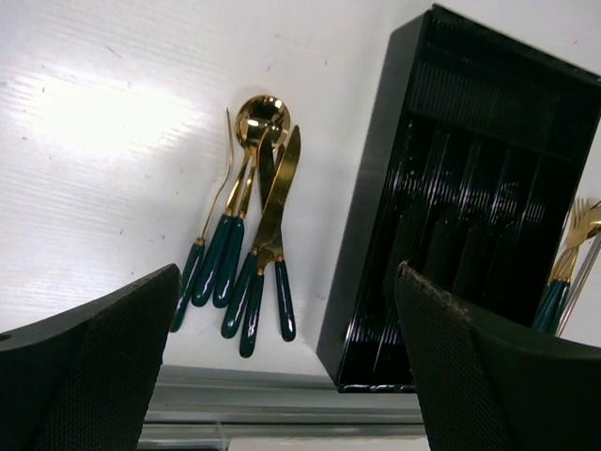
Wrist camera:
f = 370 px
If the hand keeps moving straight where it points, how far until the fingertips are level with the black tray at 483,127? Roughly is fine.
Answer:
193 mm.
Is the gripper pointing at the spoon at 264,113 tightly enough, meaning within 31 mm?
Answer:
No.
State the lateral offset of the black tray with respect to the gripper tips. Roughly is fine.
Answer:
Right by 165 mm.
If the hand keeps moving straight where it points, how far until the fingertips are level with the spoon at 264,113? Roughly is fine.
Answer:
175 mm.
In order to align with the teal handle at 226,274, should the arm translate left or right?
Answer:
Left.
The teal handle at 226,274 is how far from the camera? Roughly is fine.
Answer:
316 mm.
